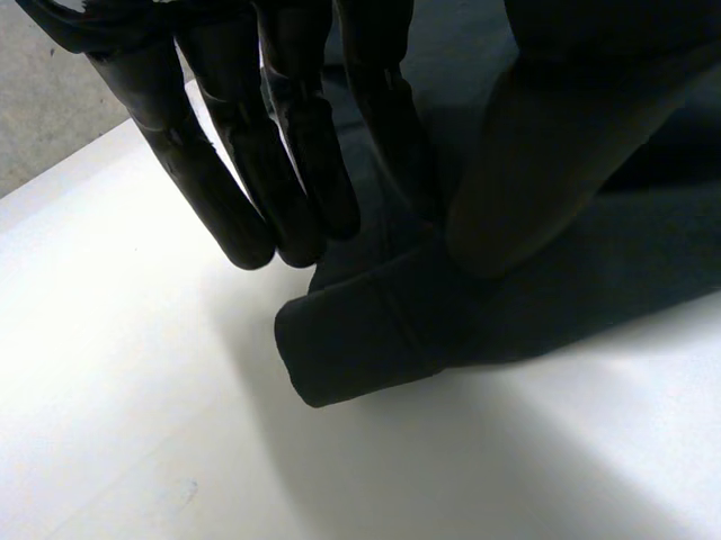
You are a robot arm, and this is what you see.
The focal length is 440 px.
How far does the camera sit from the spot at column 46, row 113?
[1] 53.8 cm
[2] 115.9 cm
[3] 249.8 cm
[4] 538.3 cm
1
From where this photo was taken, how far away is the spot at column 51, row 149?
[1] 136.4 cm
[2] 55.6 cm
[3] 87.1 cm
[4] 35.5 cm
2
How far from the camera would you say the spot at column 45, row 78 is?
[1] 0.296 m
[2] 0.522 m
2
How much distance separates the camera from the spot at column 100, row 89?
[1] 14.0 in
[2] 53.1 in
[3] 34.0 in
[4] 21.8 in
4
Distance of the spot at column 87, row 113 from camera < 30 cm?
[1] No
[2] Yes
1
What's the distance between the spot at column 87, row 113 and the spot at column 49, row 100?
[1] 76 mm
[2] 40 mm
2
